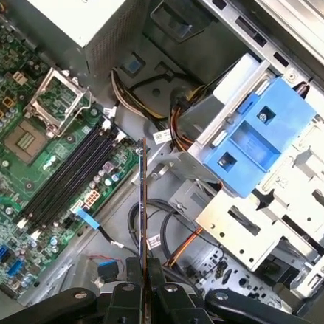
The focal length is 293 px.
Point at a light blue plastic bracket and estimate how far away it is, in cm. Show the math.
Position in the image: (255, 137)
Edges: (220, 179), (294, 90)
Size in the image = sqrt((294 - 220)**2 + (179 - 90)**2) = 116 px
Actual size ~ 8.3 cm
Distance from the camera = focal length * actual size / size in the image = 293 * 8.3 / 116 = 21.0 cm
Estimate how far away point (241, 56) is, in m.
0.230
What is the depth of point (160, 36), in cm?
33.7
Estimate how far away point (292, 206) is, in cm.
21.9
